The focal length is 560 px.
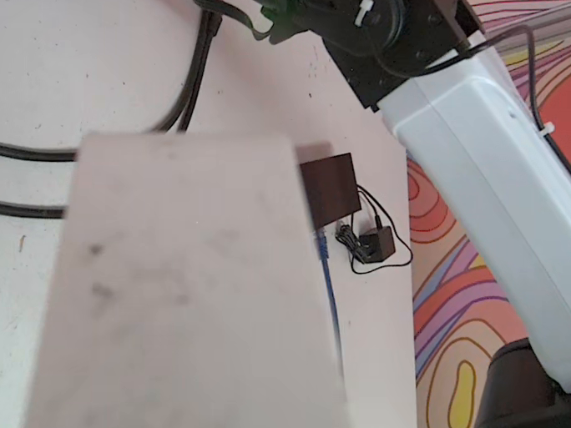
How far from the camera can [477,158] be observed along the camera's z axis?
325mm

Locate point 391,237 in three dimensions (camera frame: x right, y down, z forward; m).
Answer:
(0.128, 0.027, 0.778)

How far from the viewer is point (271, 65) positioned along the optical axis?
612 millimetres

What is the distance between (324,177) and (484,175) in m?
0.298

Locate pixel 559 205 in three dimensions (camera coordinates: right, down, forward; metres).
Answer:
(0.135, -0.005, 0.321)

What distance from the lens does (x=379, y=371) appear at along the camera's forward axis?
0.739m

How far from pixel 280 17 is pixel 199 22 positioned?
189 millimetres

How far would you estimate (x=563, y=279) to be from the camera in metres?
0.330

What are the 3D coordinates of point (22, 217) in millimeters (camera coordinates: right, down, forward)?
(-160, 2, 315)

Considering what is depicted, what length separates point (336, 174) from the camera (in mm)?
645

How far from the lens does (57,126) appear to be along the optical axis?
0.347 m

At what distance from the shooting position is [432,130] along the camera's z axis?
32.5 centimetres

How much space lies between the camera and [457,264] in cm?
92.9

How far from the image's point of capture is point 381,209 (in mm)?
765

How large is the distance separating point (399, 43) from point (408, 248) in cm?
60.9
